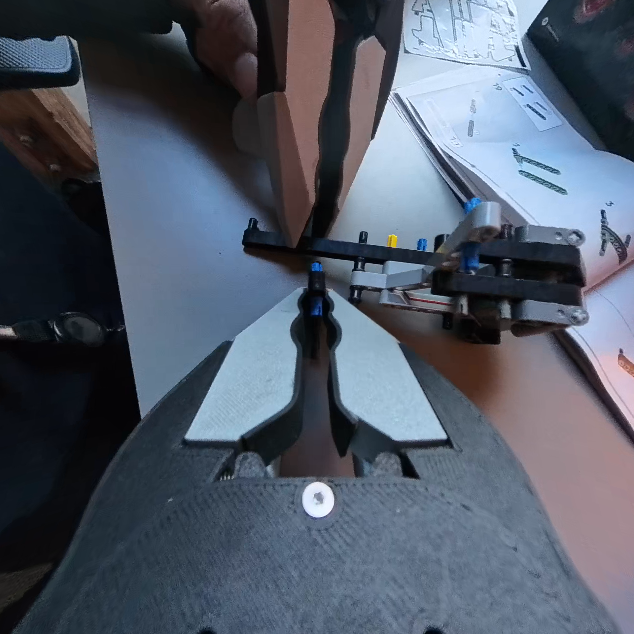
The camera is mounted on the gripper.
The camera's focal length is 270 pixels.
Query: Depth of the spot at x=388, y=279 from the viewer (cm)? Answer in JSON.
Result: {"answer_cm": 13.6}
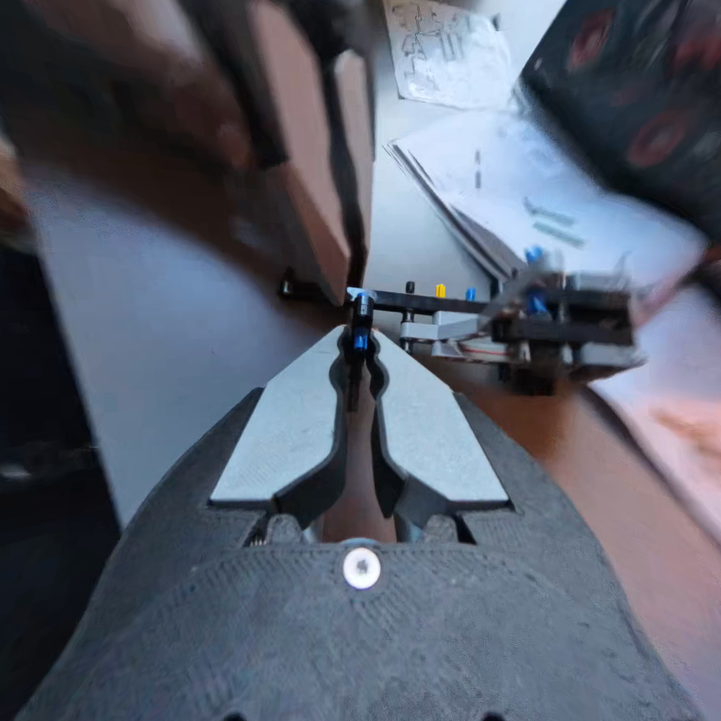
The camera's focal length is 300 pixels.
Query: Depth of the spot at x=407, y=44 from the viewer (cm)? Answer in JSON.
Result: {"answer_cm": 23.6}
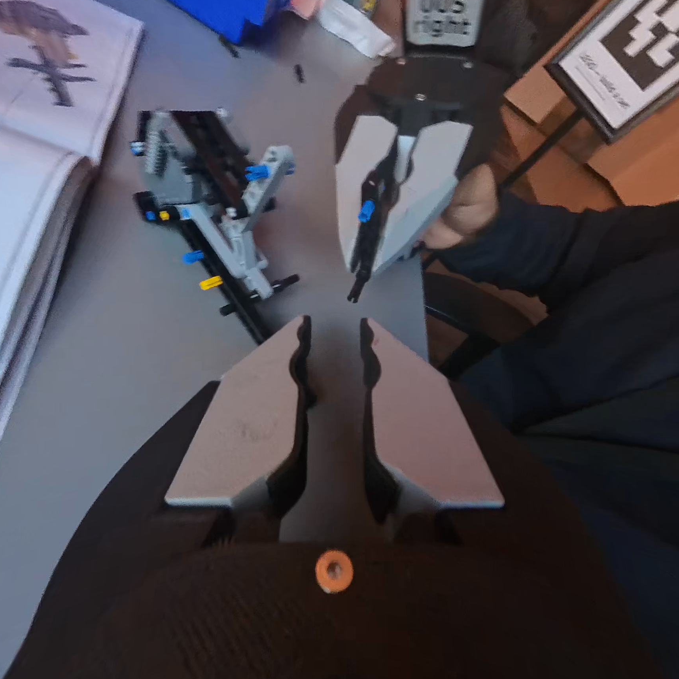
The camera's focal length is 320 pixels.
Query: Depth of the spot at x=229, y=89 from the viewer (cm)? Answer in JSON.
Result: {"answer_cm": 29.6}
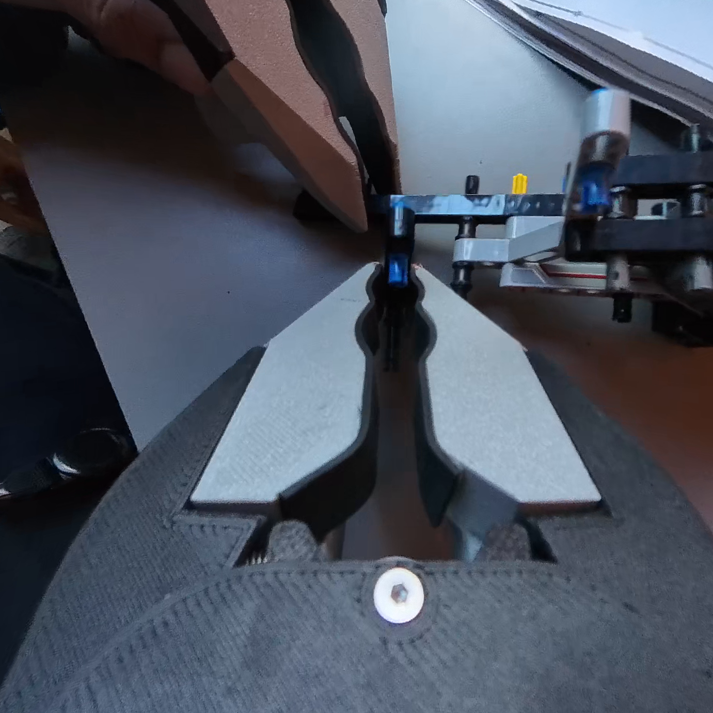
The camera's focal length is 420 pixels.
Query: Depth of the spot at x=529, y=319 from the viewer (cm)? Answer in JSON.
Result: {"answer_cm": 14.2}
